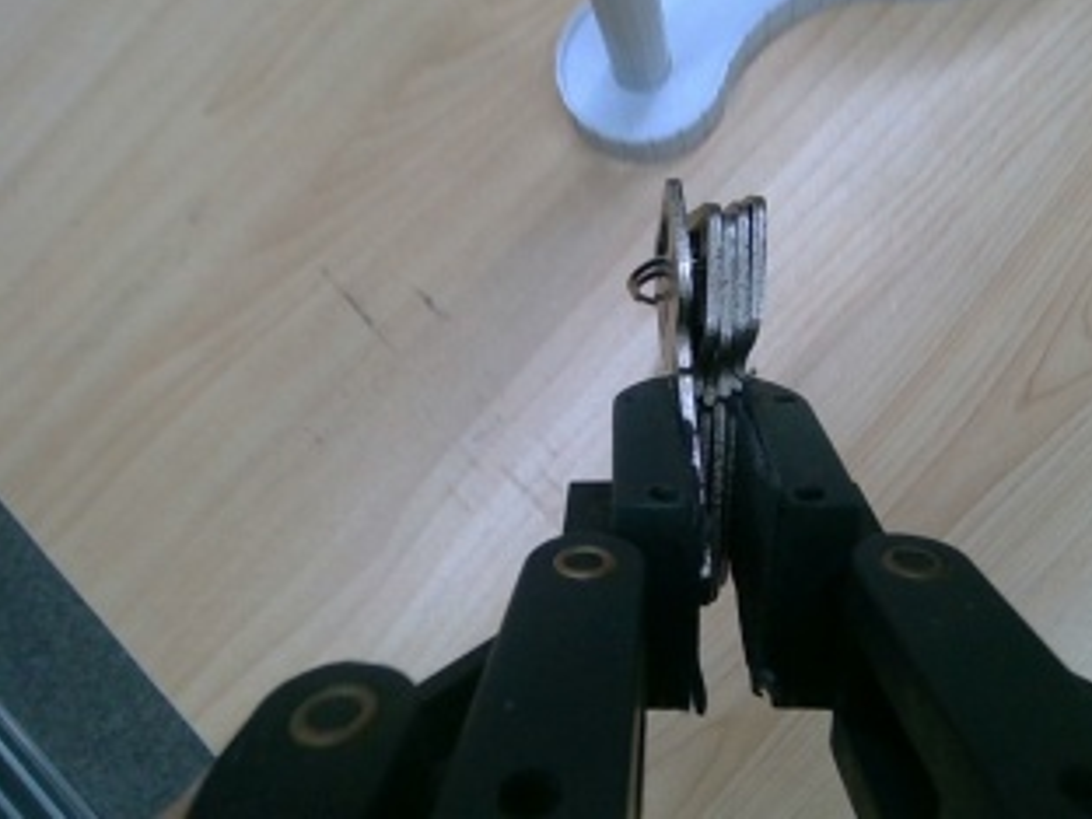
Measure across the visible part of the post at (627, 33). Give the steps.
Actual span ≈ 1.8 cm
Endpoints: (604, 37), (663, 28)
Span in the image = √((663 − 604)² + (37 − 28)²) = 60 px
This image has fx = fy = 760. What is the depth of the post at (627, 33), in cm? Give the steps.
Distance = focal length × actual span ÷ span in the image = 760 × 1.8 ÷ 60 = 22.8 cm
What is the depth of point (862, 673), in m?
0.076
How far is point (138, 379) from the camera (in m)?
0.280
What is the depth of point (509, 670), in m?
0.060
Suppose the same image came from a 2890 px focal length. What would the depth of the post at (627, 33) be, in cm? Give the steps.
Distance = focal length × actual span ÷ span in the image = 2890 × 1.8 ÷ 60 = 86.7 cm
